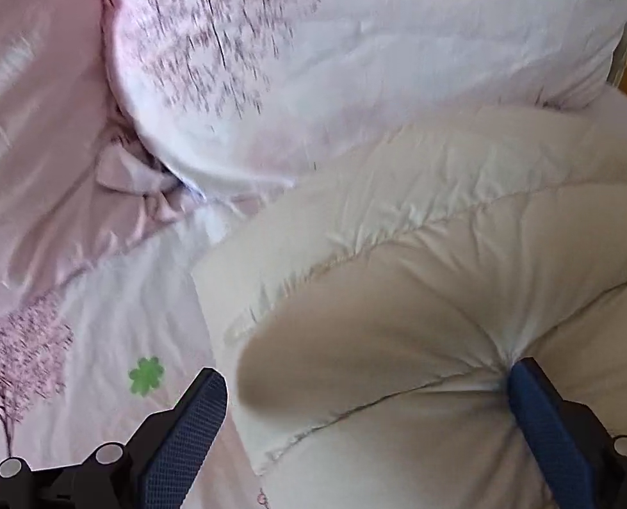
Is distance camera to the surface at (586, 442) smaller than 13 centimetres? yes
Check which of the surface at (622, 508) and the surface at (508, 77) is farther from the camera. surface at (508, 77)
If I'm looking through this camera, how far away is the surface at (261, 161)? (Unit: centimetres) Just the number. 26.8
how far away is the surface at (135, 419) from the camera in this shot
(Unit: centimetres) Just the number. 18.4
Compute the norm of the vector from the surface at (135, 419) to the surface at (261, 161). (Unit: centimetres) Just the number. 18.4
depth of the surface at (97, 55)
(Unit: centimetres) Just the number. 21.6
